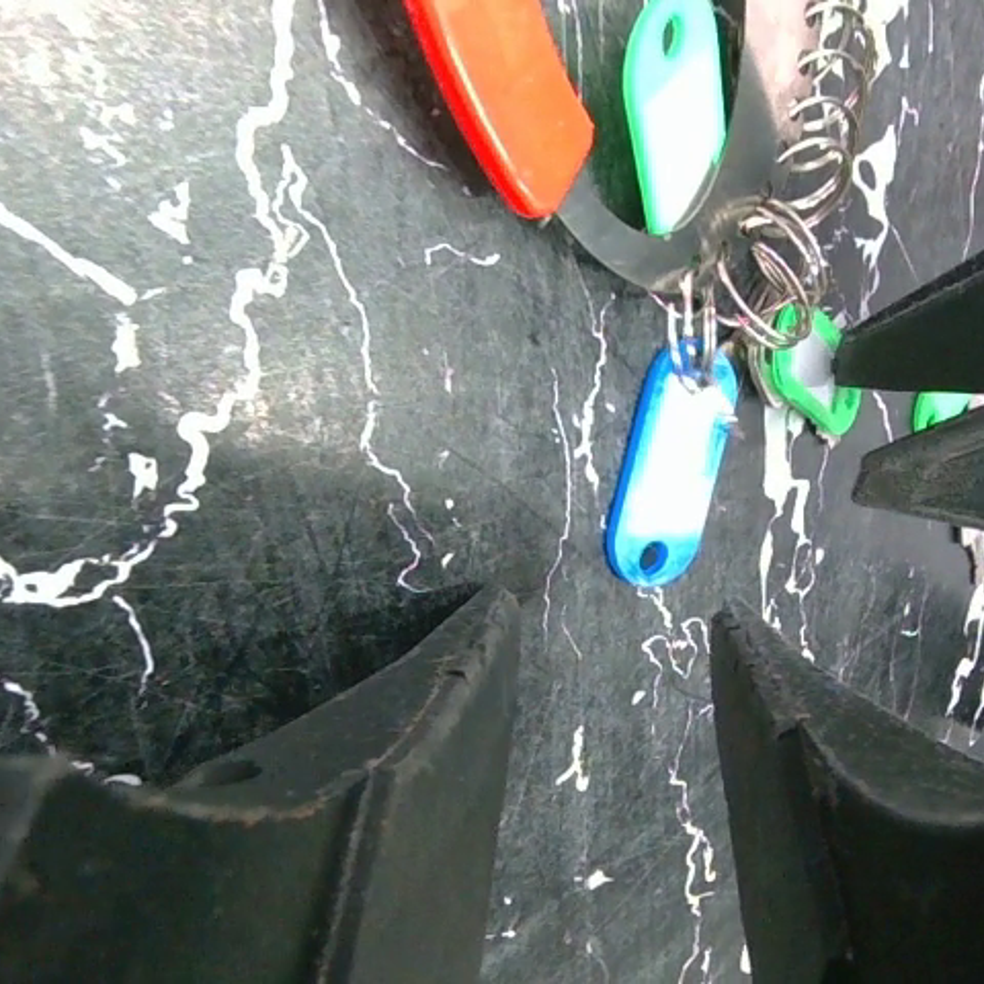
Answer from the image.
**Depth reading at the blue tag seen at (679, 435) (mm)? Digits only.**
168

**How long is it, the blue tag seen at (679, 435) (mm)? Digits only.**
39

